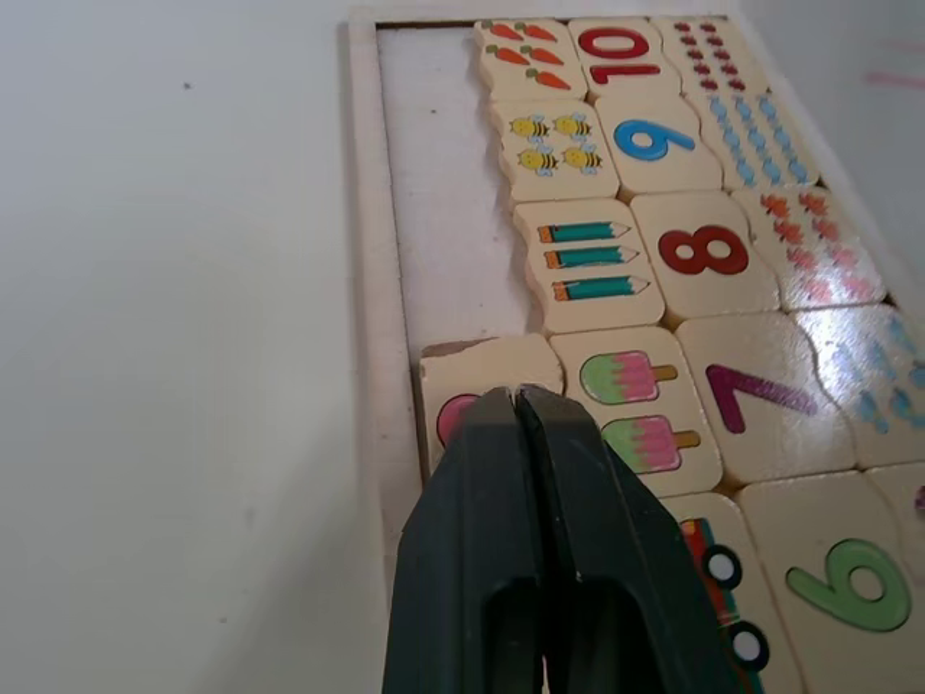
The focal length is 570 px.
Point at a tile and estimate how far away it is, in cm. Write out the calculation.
Location: (778, 427)
Edge pixels: (739, 315), (795, 475)
Apparent size = sqrt((795 - 739)**2 + (475 - 315)**2) = 170 px
Real size ~ 3.5 cm
Depth = focal length * real size / apparent size = 570 * 3.5 / 170 = 11.7 cm
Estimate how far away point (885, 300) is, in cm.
13.2
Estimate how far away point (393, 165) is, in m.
0.142
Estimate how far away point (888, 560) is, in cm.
10.1
